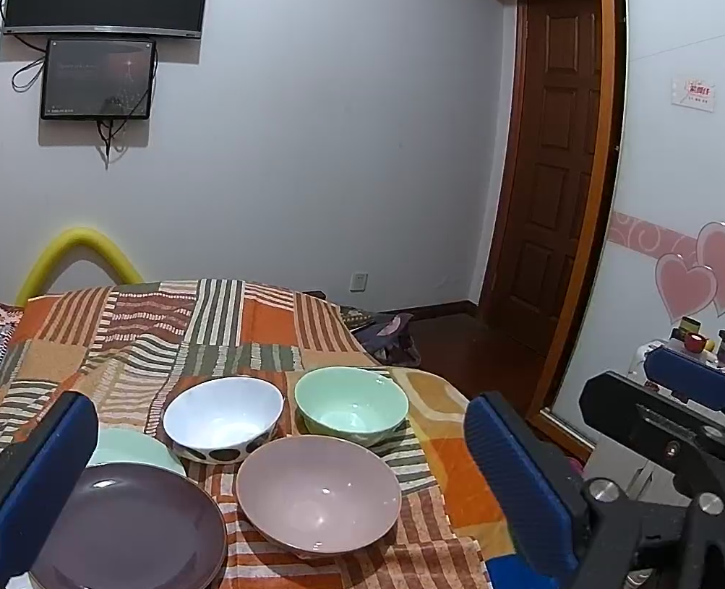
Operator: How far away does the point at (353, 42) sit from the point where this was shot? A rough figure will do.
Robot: 1.7 meters.
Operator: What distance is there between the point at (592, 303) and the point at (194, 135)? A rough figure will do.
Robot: 1.6 meters.
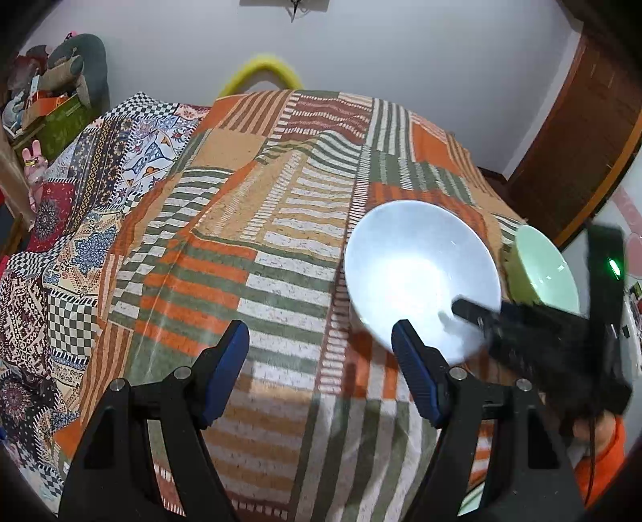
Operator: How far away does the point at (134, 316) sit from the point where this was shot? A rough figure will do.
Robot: 0.2 meters.
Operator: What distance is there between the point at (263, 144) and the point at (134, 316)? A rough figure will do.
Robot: 0.4 meters.
